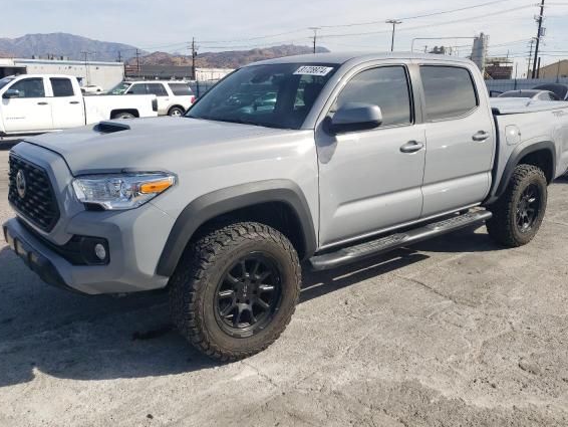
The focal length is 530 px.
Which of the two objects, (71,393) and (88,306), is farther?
(88,306)

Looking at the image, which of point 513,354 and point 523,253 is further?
point 523,253

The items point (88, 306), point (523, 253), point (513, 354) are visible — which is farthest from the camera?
point (523, 253)

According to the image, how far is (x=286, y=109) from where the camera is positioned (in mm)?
3784

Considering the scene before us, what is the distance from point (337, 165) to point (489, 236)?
9.69 feet

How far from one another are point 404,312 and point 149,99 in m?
12.0

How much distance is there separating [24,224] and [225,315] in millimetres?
1516

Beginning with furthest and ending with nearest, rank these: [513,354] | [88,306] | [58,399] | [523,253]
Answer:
[523,253] → [88,306] → [513,354] → [58,399]

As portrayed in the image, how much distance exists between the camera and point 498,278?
4.77 m

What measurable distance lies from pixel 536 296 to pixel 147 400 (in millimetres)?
3191

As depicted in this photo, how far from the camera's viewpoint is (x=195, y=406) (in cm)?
287

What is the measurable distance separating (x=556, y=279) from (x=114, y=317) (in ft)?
12.4

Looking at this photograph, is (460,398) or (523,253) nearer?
(460,398)

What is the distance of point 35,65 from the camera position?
46645 millimetres

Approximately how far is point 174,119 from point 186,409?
229cm

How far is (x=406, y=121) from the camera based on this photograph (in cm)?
419

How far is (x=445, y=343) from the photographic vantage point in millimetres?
3581

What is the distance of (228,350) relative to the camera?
324 cm

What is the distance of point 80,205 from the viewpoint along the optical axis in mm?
2893

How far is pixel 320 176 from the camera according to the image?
11.6ft

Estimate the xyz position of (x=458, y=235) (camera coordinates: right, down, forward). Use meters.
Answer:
(2.01, 0.26, 6.17)

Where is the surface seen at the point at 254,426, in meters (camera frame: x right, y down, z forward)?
(-0.15, 1.08, 2.71)

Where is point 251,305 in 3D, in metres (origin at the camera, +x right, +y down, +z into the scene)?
(-0.21, 0.59, 3.38)
